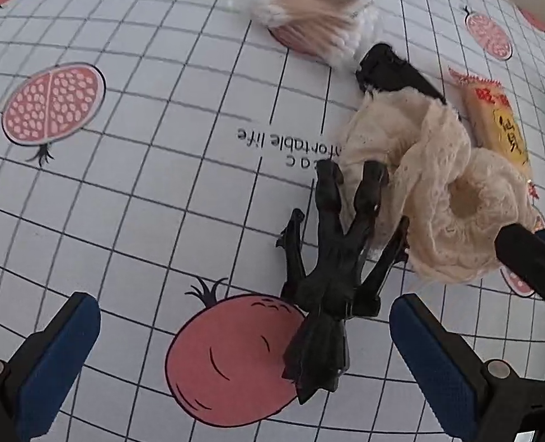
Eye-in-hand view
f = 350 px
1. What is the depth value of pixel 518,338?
Close to 17.4 centimeters.
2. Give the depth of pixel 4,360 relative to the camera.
Estimated at 12.5 centimeters.
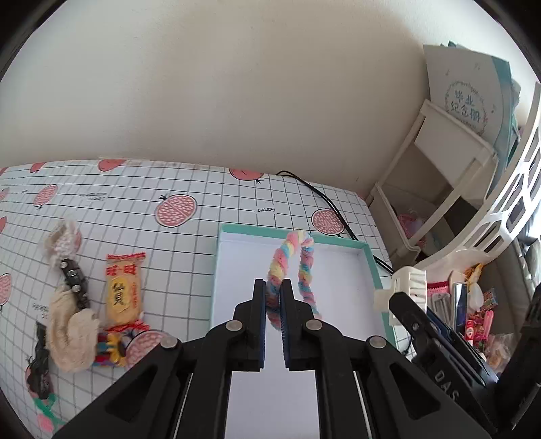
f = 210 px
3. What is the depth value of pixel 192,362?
Close to 6.4 centimeters.
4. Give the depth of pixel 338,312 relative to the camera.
Estimated at 25.5 centimeters.
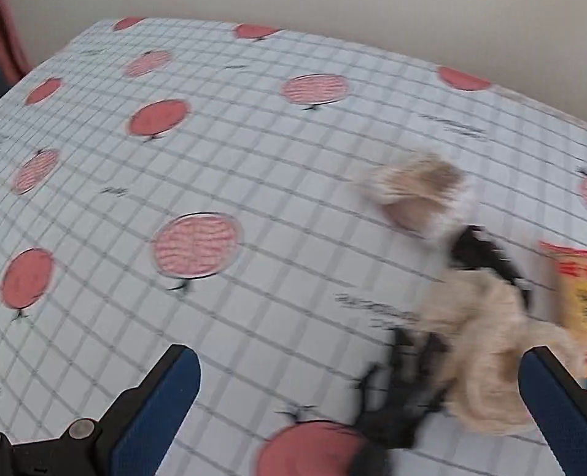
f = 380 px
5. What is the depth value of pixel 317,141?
Close to 34.5 centimeters.
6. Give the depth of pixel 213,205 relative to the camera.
Estimated at 31.0 centimeters.
